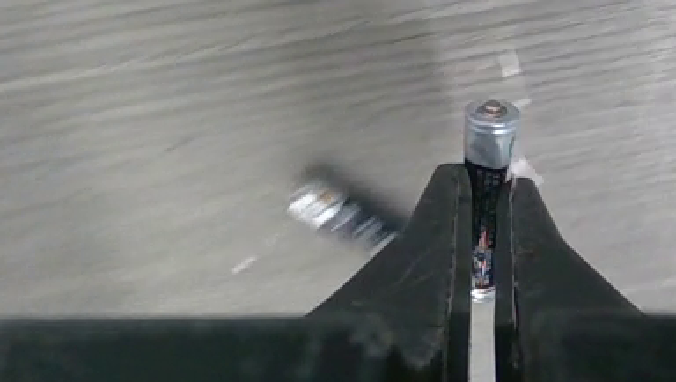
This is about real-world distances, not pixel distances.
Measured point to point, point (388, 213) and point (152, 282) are 64mm apart.
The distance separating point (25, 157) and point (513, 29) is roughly 124mm.
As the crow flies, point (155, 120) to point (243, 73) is 25mm.
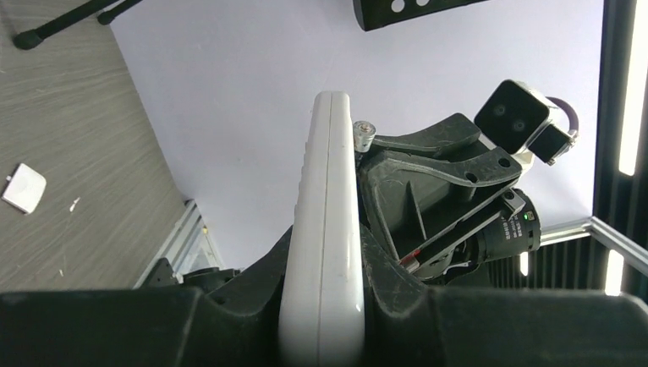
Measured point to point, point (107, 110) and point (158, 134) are 175mm apart.
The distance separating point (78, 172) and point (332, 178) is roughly 510mm.
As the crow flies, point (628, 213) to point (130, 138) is 2940mm.
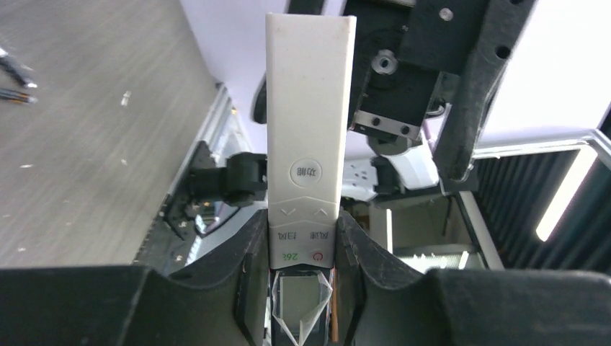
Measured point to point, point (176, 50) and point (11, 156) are 363mm apart.
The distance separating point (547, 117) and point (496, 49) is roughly 839mm.
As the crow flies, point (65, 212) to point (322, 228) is 327mm.
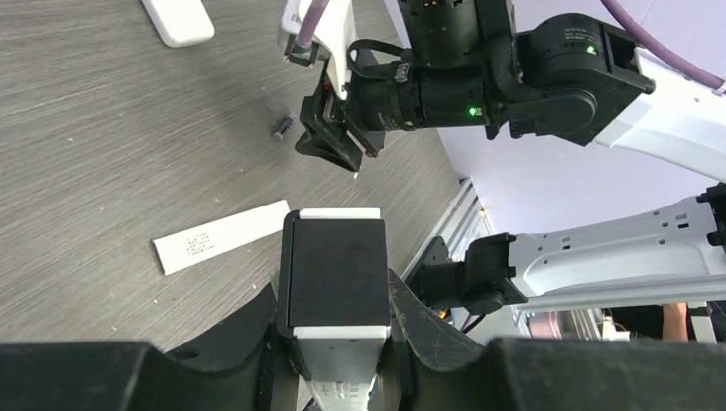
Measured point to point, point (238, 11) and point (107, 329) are 341mm apart.
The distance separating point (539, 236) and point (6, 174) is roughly 515mm.
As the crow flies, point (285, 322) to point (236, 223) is 324mm.
